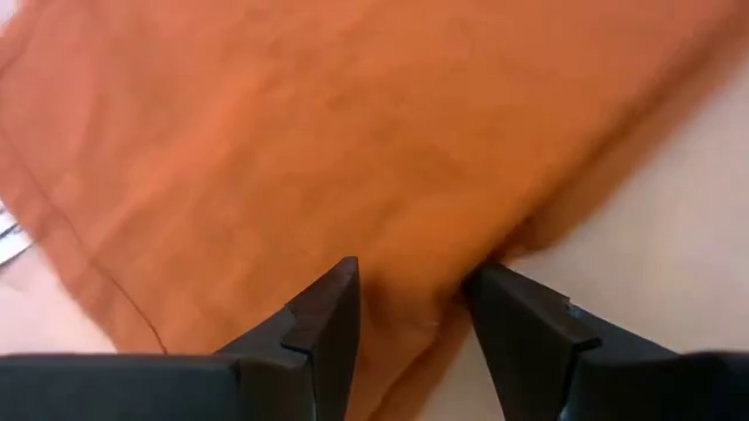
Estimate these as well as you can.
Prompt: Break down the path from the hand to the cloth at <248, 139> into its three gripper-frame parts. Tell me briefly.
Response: You'd move 0.053 m left, 0.036 m up and 0.029 m forward.

